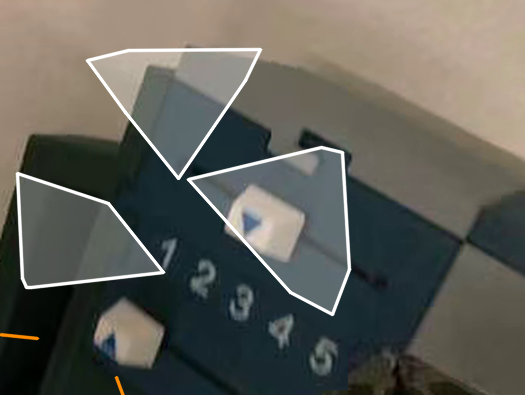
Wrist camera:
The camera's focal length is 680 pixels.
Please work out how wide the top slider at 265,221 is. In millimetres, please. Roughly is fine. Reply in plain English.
From the image, the width of the top slider at 265,221 is estimated at 21 mm.
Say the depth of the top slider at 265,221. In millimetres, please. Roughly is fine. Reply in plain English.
Measured from the camera, the top slider at 265,221 is 189 mm away.
